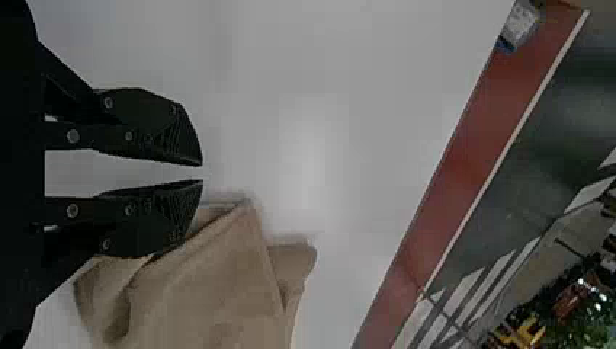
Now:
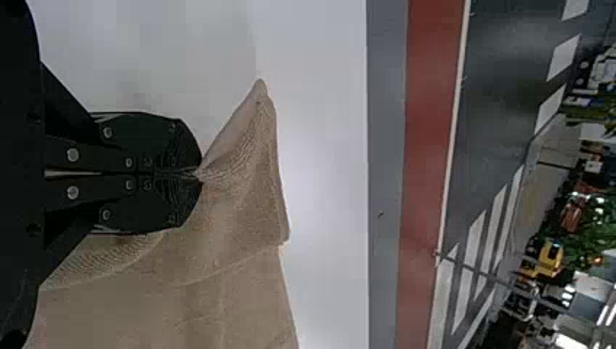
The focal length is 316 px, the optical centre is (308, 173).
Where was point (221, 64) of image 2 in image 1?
[322, 145]
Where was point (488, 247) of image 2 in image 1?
[472, 303]
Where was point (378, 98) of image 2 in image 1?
hidden
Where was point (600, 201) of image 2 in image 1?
[603, 298]
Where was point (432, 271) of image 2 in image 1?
[411, 304]
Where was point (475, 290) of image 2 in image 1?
[444, 335]
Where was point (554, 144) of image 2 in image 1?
[579, 229]
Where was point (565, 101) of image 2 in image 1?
[610, 191]
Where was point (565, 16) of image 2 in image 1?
out of view
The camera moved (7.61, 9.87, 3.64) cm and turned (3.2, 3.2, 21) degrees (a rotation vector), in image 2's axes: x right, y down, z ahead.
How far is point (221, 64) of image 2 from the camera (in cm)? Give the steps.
In image 1: (322, 145)
Lens distortion: small
With the camera's turn undone = (322, 145) rotated by (-3.2, -3.2, -21) degrees = (297, 162)
Parallax in y = 162 − 64 = 98 px
Pixels from centre = 162 − 173 = -11 px
Depth = (focal length × move down − pixels from centre × move ahead) ÷ parallax = (316 × 9.87 − (-11) × 3.64) ÷ 98 = (3118.92 − (-40.04)) ÷ 98 = 3158.96 ÷ 98 = 32.2 cm
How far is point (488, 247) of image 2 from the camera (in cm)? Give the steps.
In image 1: (472, 303)
Lens distortion: small
With the camera's turn undone = (472, 303) rotated by (-3.2, -3.2, -21) degrees = (491, 255)
Parallax in y = 255 − 247 = 8 px, too small to triangulate
Estimated depth ≈ 528.0 cm
